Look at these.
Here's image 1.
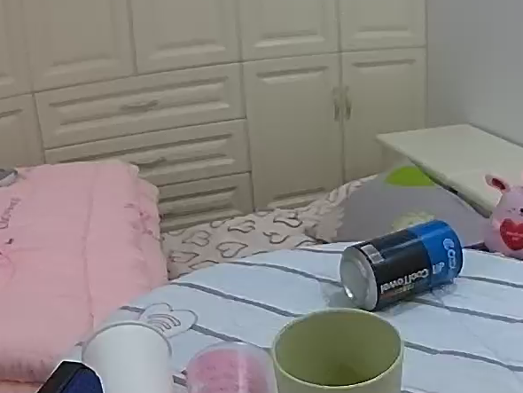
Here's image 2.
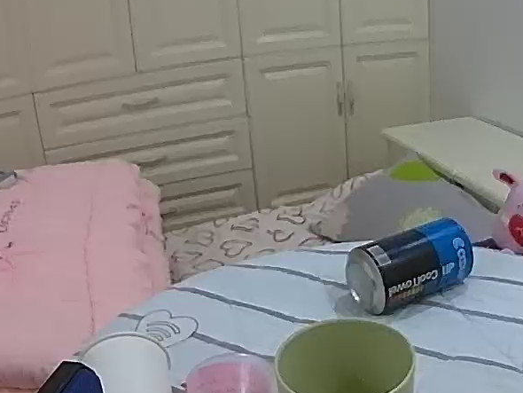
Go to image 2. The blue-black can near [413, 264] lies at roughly 482 mm from the camera.
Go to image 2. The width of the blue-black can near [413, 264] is 63 mm.
